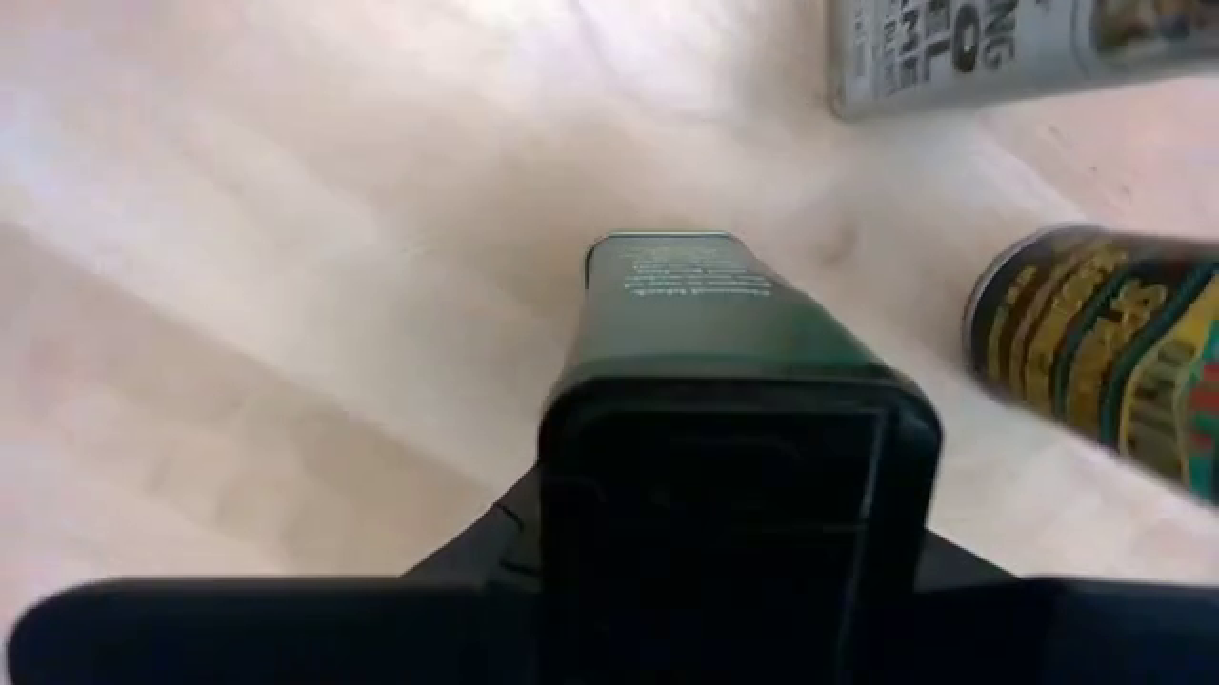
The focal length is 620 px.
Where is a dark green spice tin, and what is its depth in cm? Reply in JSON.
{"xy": [738, 450], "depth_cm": 5.4}
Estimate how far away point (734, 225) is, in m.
0.14
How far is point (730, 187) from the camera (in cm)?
14.2
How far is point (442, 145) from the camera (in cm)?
13.6
